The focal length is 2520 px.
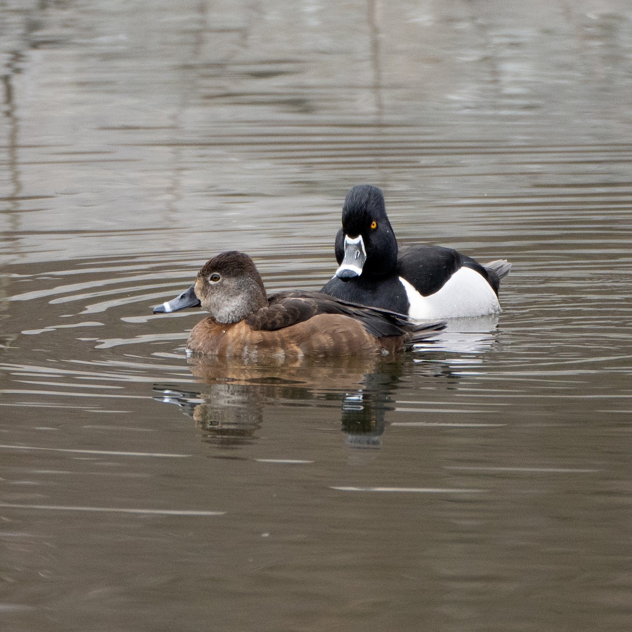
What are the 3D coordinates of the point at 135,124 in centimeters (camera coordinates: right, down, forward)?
(-265, -280, 3684)

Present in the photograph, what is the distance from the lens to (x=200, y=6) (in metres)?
51.1

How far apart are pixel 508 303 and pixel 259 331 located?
4410mm

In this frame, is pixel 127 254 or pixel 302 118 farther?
pixel 302 118

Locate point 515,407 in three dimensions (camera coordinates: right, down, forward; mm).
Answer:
(981, 447, 12367)

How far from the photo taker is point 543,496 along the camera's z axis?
979 centimetres

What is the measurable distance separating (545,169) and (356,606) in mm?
22039

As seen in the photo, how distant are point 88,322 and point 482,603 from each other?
29.7ft

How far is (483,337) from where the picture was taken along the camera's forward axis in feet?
54.1

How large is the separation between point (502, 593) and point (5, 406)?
5267mm

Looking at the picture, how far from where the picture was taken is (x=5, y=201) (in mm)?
27844

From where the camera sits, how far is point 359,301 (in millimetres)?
17312

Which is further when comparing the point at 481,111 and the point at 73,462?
the point at 481,111

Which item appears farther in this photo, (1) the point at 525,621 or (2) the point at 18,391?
(2) the point at 18,391

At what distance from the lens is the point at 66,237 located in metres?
23.7

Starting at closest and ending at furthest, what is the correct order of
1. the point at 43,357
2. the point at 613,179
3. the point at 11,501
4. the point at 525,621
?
the point at 525,621
the point at 11,501
the point at 43,357
the point at 613,179

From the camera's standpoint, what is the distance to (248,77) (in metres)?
42.9

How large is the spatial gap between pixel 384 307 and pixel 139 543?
834cm

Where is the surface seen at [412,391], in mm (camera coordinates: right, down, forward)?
(509, 402, 13344)

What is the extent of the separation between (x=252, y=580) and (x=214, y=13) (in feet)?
141

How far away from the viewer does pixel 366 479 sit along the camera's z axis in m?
10.3

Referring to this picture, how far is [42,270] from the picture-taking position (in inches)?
810

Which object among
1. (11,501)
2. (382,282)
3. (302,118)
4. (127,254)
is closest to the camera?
(11,501)
